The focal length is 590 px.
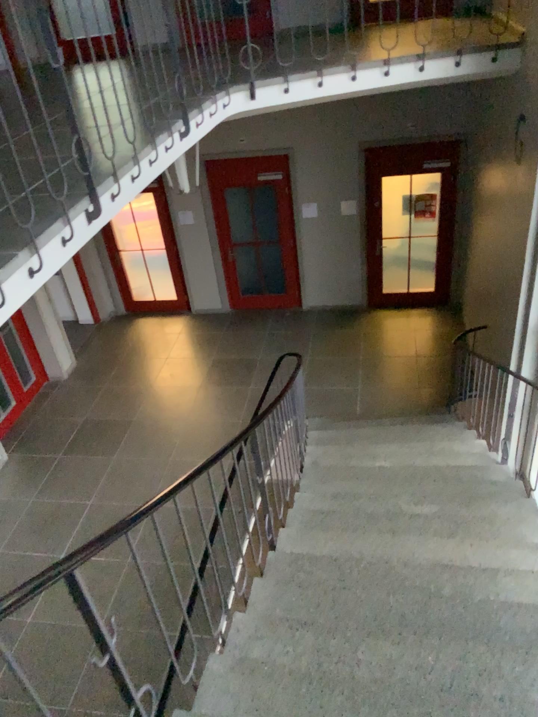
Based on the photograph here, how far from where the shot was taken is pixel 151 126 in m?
3.51

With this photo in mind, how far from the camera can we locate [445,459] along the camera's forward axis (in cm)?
489

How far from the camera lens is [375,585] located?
9.47 ft

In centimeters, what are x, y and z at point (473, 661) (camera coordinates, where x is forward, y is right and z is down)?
(233, 81, 122)

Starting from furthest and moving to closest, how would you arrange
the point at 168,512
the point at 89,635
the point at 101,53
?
the point at 101,53, the point at 168,512, the point at 89,635

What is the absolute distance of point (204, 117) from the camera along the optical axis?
4215 millimetres

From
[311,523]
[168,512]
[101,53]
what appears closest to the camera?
[168,512]

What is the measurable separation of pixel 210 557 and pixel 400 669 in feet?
2.75

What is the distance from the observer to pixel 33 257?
245cm

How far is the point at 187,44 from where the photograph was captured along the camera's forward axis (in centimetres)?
393

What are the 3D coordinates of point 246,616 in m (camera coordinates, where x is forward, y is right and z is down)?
(2.63, -0.09, 1.18)

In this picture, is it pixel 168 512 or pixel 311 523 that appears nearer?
pixel 168 512

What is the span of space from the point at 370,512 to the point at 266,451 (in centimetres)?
84

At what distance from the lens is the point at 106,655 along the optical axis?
1560mm

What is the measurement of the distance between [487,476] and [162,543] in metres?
3.32

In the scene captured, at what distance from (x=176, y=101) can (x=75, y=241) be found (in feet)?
5.17

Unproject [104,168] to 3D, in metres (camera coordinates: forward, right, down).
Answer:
(3.10, -0.86, -0.96)

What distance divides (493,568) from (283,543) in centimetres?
111

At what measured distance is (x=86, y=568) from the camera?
56.7 inches

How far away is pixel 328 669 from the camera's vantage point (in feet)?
7.37

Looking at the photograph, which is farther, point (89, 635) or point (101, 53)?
point (101, 53)

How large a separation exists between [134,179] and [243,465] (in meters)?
1.78
